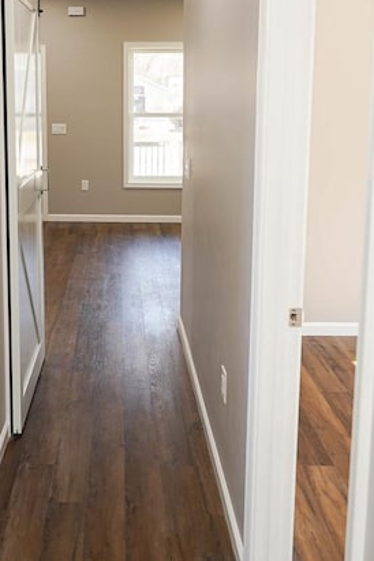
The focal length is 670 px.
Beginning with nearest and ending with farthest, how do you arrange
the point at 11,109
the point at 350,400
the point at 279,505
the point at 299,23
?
the point at 299,23, the point at 279,505, the point at 11,109, the point at 350,400

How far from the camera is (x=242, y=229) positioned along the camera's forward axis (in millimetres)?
2209

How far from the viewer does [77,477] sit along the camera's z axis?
2836mm

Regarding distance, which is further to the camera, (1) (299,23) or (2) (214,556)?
(2) (214,556)

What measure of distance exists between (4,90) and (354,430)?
2094 mm

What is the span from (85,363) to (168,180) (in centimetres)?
431

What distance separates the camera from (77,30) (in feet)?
23.9

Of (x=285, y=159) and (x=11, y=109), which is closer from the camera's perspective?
(x=285, y=159)

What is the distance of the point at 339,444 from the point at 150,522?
103 centimetres

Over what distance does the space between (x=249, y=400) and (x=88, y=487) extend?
1008mm

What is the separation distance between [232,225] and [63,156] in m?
5.67

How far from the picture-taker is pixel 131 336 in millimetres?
4404

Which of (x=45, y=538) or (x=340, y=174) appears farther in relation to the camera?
(x=340, y=174)

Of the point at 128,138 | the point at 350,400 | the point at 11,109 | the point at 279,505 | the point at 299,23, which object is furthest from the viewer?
the point at 128,138

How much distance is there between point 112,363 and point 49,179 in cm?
432

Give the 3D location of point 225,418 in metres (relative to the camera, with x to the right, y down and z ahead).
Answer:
(0.13, 0.50, 2.62)

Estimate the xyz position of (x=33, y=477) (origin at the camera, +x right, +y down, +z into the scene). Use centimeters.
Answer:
(-64, 79, 281)

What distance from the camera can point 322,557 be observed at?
2.45 m

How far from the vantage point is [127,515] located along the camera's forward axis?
2.62 m

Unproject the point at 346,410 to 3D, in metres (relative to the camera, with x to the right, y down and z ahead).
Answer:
(0.77, 0.62, 3.57)

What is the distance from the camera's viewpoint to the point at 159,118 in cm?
775

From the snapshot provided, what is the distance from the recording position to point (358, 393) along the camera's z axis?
1192mm

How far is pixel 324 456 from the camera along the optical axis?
122 inches
